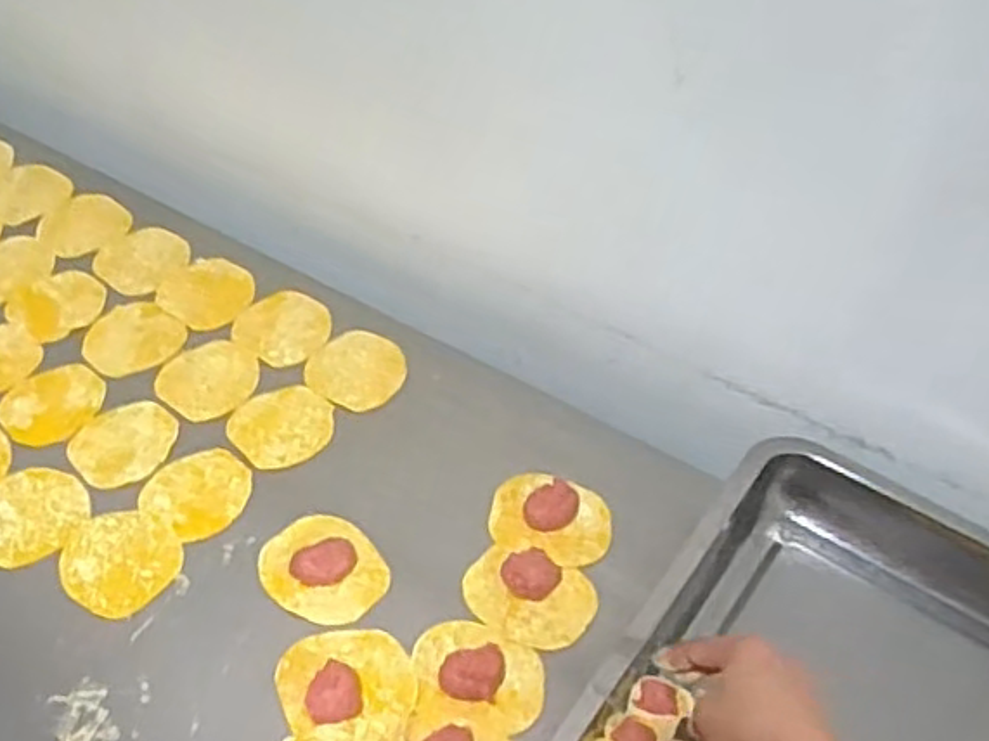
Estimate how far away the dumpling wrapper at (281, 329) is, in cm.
82.9
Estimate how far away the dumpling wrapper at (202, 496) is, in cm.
71.8
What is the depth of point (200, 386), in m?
0.789
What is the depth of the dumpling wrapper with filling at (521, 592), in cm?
66.5
